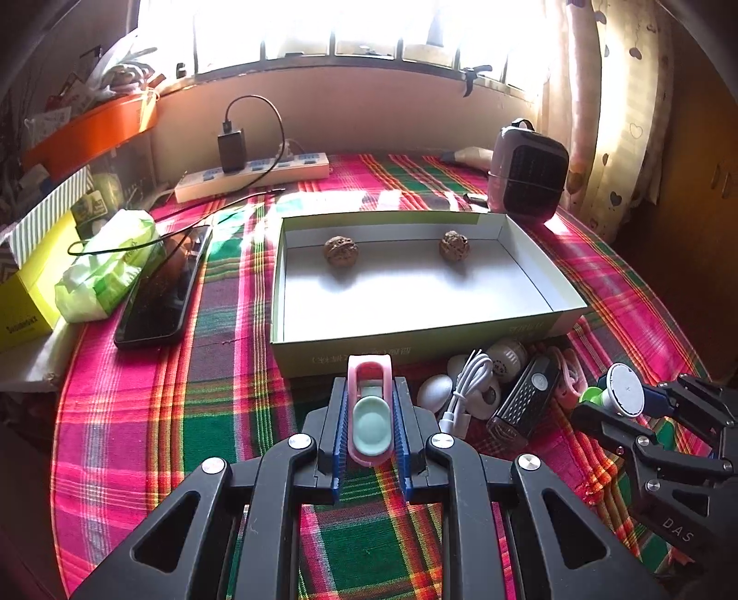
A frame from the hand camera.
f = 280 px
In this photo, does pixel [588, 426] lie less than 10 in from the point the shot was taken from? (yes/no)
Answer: yes
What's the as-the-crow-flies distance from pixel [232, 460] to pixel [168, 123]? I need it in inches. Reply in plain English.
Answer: In the real scene, pixel [232, 460] and pixel [168, 123] are separated by 24.0 in, point to point.
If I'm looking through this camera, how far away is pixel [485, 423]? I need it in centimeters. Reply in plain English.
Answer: Pixel [485, 423] has a depth from the camera of 15.6 cm.
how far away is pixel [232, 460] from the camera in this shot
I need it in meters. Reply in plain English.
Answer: From where the picture was taken, pixel [232, 460] is about 0.132 m away.
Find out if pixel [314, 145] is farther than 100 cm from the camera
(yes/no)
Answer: no
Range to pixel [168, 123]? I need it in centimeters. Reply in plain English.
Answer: Pixel [168, 123] appears at a camera distance of 36.3 cm.
